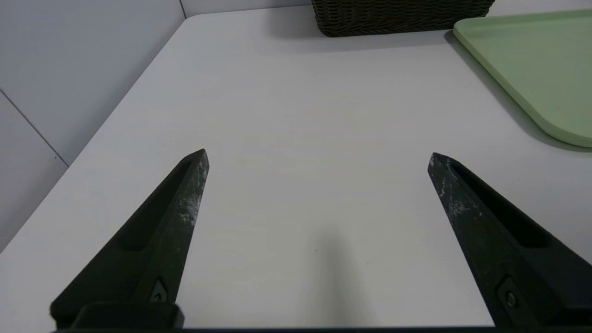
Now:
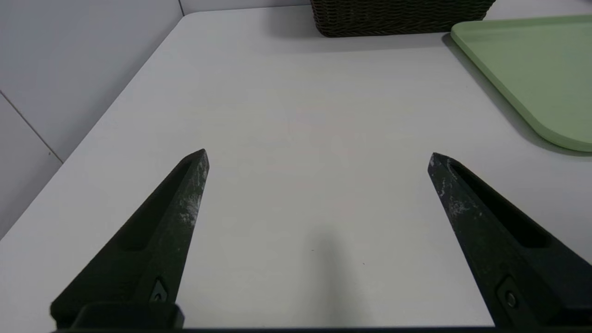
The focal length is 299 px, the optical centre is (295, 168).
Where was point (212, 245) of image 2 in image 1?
[214, 246]
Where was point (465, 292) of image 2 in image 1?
[468, 291]
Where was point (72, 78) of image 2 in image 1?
[76, 82]
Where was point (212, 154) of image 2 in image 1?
[211, 154]
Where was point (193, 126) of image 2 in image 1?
[195, 127]
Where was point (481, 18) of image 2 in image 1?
[484, 15]
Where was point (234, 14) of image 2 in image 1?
[236, 15]
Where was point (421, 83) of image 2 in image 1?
[423, 81]
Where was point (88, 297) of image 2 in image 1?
on the gripper
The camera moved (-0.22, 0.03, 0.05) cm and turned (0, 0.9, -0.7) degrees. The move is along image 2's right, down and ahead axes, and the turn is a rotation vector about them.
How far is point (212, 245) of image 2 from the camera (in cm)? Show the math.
Same point in image 1: (214, 246)
Lens distortion: small
With the camera's turn undone = (214, 246) rotated by (0, -0.9, 0.7) degrees = (208, 245)
Parallax in x = 208 - 212 = -4 px, too small to triangulate
Depth by eye ~ 20.2 cm
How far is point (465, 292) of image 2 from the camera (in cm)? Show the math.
Same point in image 1: (468, 291)
Lens distortion: small
With the camera's turn undone = (468, 291) rotated by (0, -0.9, 0.7) degrees = (460, 292)
Parallax in x = 460 - 465 = -5 px, too small to triangulate
Depth by eye ~ 16.8 cm
